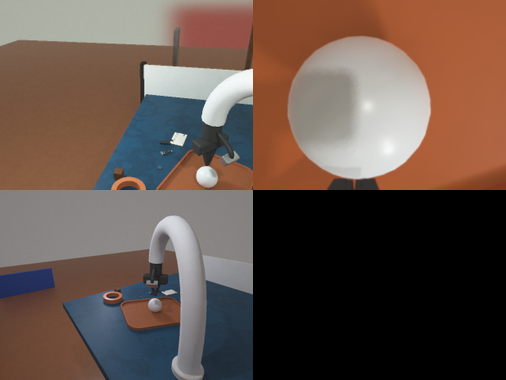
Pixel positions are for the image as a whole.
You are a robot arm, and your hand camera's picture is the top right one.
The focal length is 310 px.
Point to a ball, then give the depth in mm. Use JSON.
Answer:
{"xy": [359, 107], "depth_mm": 118}

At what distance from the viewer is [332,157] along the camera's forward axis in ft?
0.412

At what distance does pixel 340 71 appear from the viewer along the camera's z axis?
12.2cm

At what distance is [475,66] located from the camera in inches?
6.87

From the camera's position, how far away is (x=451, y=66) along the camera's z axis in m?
0.175

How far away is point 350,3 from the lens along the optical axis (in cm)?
16.1

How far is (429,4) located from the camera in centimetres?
15.9

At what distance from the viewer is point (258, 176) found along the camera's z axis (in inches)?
8.69

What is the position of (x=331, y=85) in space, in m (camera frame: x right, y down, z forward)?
(-0.019, -0.004, 0.121)

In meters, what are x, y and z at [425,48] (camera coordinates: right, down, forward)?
(0.025, -0.026, 0.171)

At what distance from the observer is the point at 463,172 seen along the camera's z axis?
211mm
